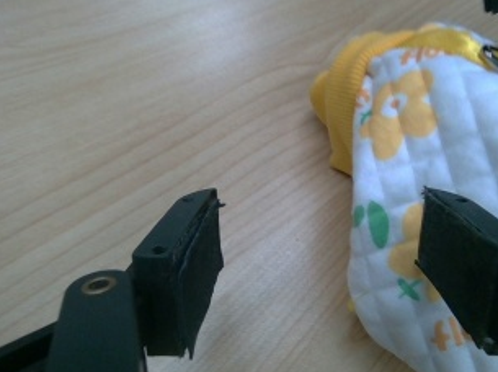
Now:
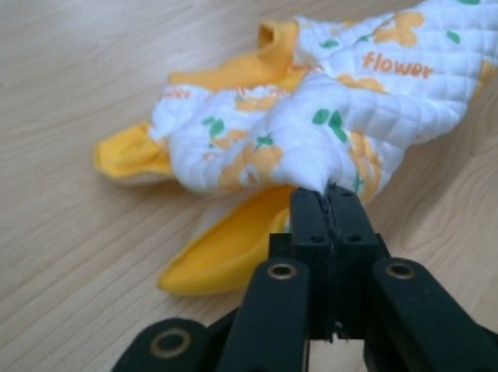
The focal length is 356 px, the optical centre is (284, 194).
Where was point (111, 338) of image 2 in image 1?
hidden
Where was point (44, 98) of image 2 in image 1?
[28, 21]
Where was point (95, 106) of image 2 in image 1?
[85, 37]
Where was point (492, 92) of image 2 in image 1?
out of view
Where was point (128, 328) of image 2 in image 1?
hidden
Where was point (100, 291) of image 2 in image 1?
[59, 254]
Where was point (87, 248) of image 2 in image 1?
[51, 202]
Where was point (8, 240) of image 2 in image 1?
out of view
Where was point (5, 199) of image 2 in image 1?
out of view
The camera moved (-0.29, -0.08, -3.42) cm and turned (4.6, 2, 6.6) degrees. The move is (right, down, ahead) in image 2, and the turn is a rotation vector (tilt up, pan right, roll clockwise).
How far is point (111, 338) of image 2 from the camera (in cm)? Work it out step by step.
Match in image 1: hidden, so can't triangulate
Depth ≈ 15.9 cm
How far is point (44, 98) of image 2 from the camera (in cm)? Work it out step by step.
Match in image 1: (28, 21)
Lens distortion: small
With the camera's turn undone = (28, 21) rotated by (-4.6, -2, -6.6) degrees = (1, 82)
Shift in x = 1 − 44 = -43 px
Pixels from centre = 1 − 284 = -283 px
Depth = (focal length × move right − pixels from centre × move ahead) / shift = (356 × (-0.29) − (-283) × (-3.42)) / (-43) = (-103.24 − 967.86) / (-43) = -1071.1 / (-43) = 24.9 cm
